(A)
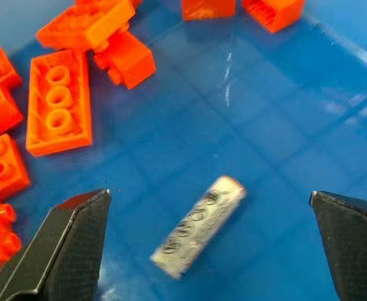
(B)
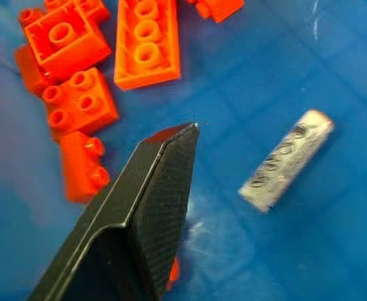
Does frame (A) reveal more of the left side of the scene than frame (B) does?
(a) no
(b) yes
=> (a)
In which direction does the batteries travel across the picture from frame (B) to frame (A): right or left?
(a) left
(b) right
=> (a)
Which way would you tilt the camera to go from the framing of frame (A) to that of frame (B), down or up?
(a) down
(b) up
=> (a)
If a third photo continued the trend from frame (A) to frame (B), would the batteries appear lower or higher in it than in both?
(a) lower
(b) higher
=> (b)
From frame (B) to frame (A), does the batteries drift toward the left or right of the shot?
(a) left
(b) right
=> (a)
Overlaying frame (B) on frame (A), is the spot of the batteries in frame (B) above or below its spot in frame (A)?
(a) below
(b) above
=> (b)
